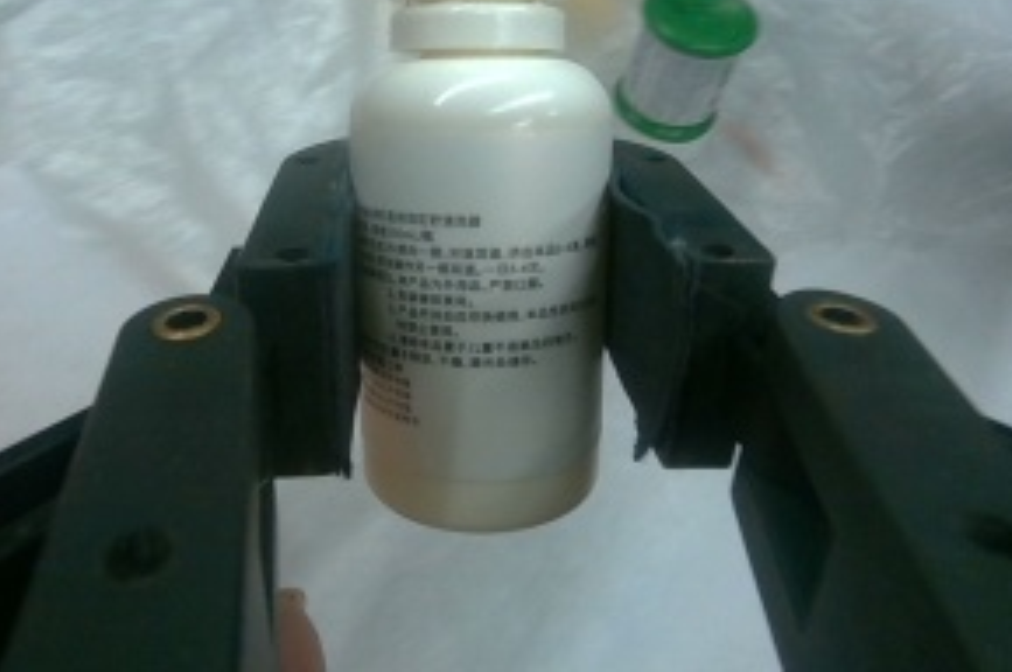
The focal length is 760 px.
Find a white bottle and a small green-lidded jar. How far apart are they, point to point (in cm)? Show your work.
White bottle: pixel (481, 117), depth ~ 7.8 cm
Small green-lidded jar: pixel (698, 33), depth ~ 24.8 cm
Offset in the image plane ~ 10.0 cm
Depth offset = 24.8 - 7.8 = 17.0 cm
Total distance = sqrt(offset in the image plane**2 + depth offset**2) = sqrt(10.0**2 + 17.0**2) = 19.7 cm
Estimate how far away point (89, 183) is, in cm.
25.4
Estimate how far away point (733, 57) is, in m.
0.25
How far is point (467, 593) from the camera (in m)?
0.19
